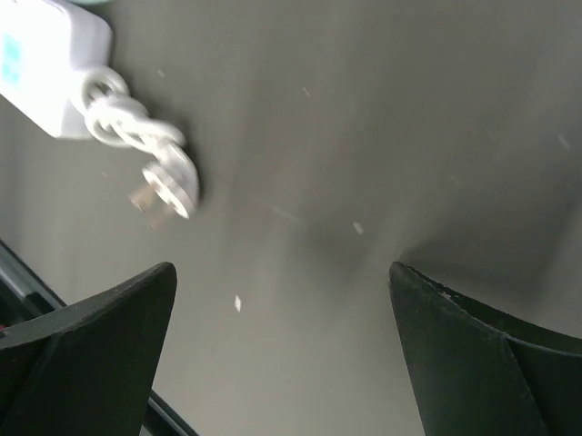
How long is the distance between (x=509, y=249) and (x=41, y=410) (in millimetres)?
146

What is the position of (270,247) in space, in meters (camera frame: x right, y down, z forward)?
(-0.011, 0.014, 0.189)

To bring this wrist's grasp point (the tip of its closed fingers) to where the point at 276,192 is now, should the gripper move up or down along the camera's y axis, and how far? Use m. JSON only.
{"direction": "up", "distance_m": 0.035}

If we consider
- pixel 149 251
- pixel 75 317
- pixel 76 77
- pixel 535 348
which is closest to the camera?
pixel 535 348

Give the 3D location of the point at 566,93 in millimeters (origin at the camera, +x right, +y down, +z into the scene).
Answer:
(90, -42, 115)

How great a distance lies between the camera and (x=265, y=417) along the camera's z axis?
0.702 feet

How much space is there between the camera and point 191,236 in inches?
8.66

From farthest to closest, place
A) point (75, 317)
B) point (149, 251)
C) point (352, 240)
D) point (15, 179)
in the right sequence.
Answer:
1. point (15, 179)
2. point (149, 251)
3. point (352, 240)
4. point (75, 317)

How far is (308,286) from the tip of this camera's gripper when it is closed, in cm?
3.7

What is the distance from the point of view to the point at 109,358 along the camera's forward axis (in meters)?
0.093

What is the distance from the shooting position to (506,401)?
2.76 inches

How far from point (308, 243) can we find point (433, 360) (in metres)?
0.085

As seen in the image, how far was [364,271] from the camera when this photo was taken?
6.42 inches

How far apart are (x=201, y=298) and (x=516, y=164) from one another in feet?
0.600

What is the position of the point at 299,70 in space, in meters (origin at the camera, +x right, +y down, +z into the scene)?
(0.004, -0.069, 0.163)

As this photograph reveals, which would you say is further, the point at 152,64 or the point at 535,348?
the point at 152,64

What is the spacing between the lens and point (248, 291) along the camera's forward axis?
0.203 meters

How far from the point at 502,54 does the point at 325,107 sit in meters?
0.069

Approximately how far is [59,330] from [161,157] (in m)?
0.133

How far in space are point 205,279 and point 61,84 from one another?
15.0cm

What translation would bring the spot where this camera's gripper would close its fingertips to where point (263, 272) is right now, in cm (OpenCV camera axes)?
(-1.1, 0.8, 4.6)

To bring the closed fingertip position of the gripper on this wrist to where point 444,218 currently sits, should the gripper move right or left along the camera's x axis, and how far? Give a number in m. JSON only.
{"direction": "right", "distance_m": 0.065}

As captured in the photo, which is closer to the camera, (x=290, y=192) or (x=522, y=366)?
(x=522, y=366)

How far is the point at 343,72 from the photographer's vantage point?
152 mm

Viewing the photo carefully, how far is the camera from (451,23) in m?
0.128

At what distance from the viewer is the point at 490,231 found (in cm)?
13.3
